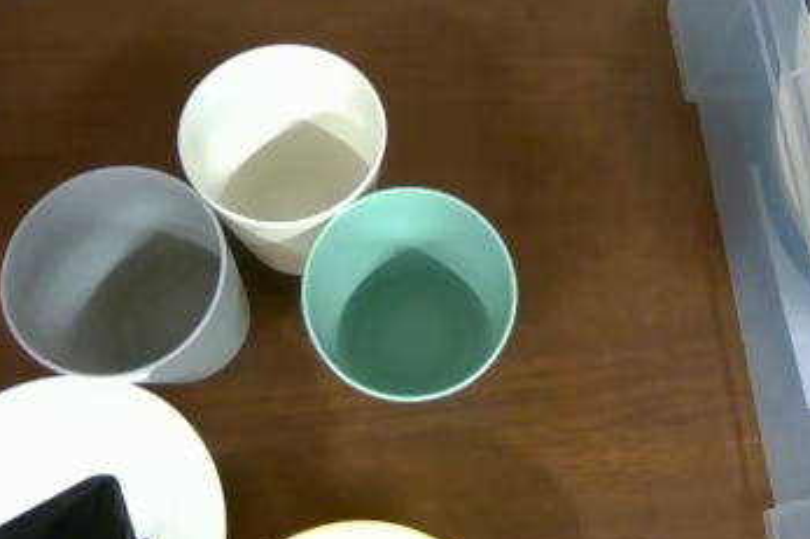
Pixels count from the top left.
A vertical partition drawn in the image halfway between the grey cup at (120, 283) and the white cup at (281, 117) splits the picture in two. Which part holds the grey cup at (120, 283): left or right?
Left

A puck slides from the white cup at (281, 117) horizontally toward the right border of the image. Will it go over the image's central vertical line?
Yes

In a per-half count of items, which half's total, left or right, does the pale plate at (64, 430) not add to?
Right

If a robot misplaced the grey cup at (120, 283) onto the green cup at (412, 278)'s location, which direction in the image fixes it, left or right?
Left

